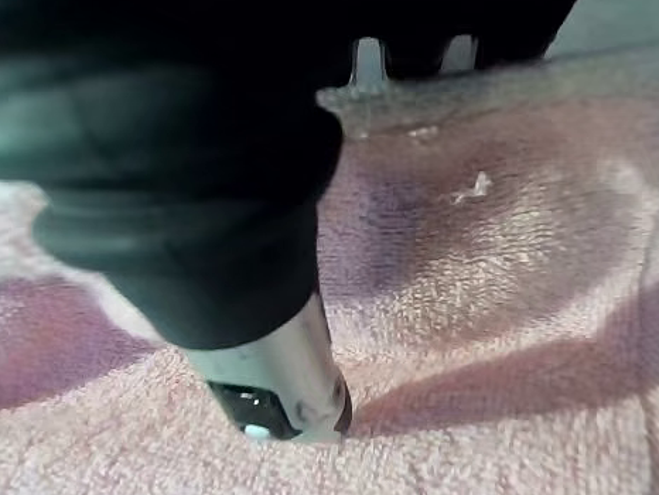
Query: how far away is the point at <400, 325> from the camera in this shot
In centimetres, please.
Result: 10.4 cm
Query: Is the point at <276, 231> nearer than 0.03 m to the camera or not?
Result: no
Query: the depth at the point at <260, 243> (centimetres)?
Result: 6.5 cm
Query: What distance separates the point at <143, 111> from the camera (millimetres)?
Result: 48 mm
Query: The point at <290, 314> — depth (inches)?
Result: 3.1 in
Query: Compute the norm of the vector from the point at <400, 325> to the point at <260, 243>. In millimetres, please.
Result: 52 mm
